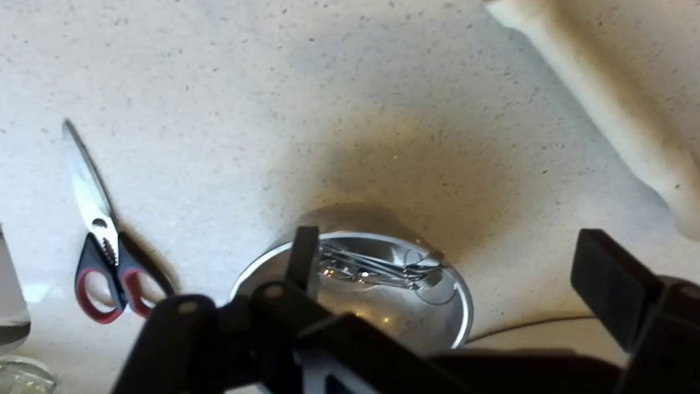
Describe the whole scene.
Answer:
A black gripper reaches over a pale speckled countertop, above a round metal container with shiny wire-like metal pieces in it. Scissors with black and red handles lie on the left, and a long pale rod-shaped object lies at the upper right. Parts of clear or shiny items show at the lower left edge.
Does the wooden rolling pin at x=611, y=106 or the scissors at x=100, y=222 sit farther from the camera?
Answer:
scissors
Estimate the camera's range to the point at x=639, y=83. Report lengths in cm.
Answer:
34.5
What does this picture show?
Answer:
It shows a robot gripper over a speckled counter with a metal container, a pair of scissors and a long pale rod-shaped object.
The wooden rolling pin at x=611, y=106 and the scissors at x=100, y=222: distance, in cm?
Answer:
41.3
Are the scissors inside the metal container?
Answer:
No, they're on the counter.
